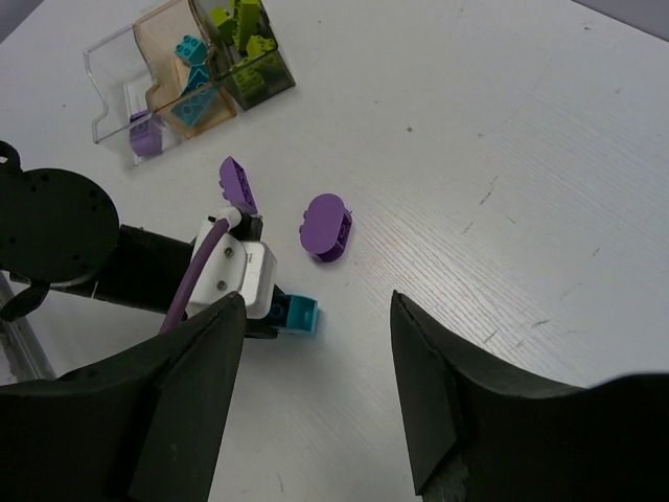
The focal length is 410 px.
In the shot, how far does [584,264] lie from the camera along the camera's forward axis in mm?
355

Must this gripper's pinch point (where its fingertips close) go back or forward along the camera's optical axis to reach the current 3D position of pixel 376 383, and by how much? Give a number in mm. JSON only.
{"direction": "forward", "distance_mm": 223}

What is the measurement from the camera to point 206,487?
0.107 meters

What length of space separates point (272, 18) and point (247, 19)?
6.5 cm

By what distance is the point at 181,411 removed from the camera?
0.291 ft

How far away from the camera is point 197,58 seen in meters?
0.548

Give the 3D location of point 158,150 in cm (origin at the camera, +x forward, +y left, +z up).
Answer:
(52.4, 22.7, 13.8)

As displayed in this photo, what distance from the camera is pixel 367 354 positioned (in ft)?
1.256

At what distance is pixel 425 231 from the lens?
1.319 feet

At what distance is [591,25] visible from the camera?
418 millimetres

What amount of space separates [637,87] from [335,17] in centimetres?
34.7

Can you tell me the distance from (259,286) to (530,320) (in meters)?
0.249

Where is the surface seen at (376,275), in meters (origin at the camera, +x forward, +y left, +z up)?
(0.402, -0.041, -0.018)

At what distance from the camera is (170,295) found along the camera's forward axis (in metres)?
0.284

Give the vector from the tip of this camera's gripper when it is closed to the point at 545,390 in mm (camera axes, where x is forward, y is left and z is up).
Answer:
(-85, -40, -5)

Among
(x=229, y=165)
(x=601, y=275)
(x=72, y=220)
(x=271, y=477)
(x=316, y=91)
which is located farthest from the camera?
(x=316, y=91)

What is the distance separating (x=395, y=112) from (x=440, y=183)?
102mm

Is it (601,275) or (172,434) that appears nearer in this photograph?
(172,434)

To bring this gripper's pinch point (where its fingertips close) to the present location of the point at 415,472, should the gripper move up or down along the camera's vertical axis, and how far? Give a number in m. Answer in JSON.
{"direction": "down", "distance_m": 0.040}

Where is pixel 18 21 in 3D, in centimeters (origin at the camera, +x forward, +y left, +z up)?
(72.7, 56.6, 42.2)

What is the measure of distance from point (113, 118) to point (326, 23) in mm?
325

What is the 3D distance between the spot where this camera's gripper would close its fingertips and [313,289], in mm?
268

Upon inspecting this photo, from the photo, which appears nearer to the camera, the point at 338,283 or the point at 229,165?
the point at 338,283

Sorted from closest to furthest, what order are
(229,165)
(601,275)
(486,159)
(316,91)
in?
(601,275)
(486,159)
(229,165)
(316,91)

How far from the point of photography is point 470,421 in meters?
0.065

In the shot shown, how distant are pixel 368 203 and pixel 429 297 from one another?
11.7 cm

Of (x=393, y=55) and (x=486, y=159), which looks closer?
(x=486, y=159)
